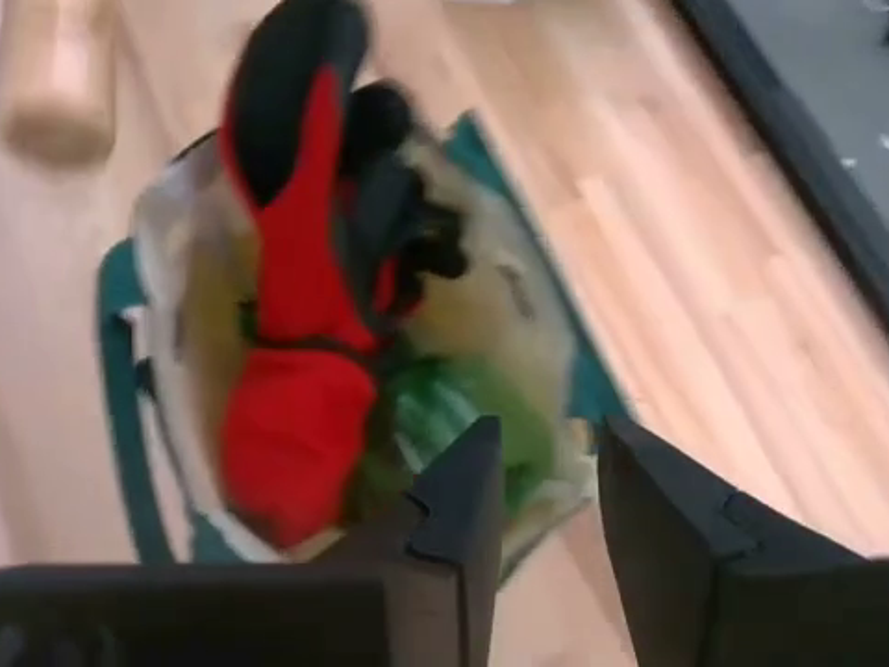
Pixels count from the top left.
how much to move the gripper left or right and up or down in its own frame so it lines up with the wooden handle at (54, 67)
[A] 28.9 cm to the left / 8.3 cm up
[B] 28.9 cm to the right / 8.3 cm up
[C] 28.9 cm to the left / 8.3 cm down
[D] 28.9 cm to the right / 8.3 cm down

A

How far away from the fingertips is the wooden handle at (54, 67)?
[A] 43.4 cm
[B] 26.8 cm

A

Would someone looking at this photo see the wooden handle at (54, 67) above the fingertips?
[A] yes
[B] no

A

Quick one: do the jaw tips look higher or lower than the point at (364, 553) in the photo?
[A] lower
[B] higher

B

